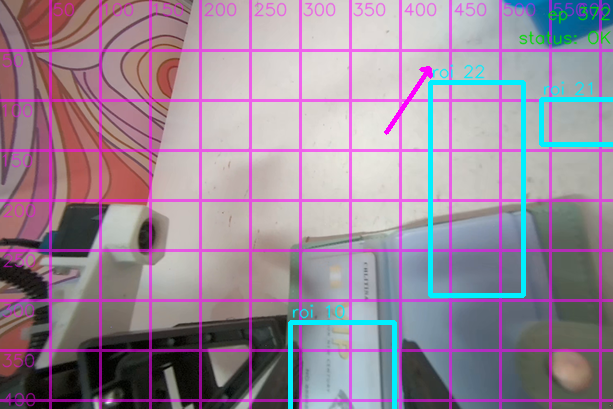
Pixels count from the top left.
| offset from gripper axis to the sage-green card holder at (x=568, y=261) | 8 centimeters right, 3 centimeters up |
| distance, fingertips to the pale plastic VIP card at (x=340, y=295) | 6 centimeters |
